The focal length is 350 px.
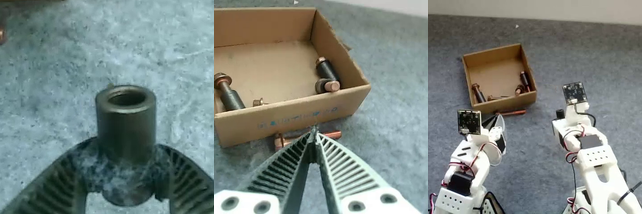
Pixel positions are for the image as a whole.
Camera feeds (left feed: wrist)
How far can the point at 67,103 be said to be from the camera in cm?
17.9

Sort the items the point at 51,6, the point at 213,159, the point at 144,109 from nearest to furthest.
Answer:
the point at 144,109
the point at 213,159
the point at 51,6

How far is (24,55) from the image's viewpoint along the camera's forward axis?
0.186 m

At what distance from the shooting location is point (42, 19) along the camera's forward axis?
0.615 feet

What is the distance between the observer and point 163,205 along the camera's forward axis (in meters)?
0.166

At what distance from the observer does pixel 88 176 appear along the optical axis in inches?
4.12

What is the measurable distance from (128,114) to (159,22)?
0.101m

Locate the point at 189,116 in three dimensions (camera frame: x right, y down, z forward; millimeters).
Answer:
(41, 5, 170)

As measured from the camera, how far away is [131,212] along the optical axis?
0.548ft

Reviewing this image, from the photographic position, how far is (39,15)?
7.40 inches

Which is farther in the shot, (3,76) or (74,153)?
(3,76)

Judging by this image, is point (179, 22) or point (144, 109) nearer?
point (144, 109)

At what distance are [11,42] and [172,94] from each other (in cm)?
8.8

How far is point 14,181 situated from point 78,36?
7.8 centimetres

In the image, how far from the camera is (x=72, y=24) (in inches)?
7.29

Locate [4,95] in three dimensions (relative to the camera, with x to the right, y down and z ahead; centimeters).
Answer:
(-5.1, -0.6, 18.4)

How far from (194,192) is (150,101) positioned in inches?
1.09
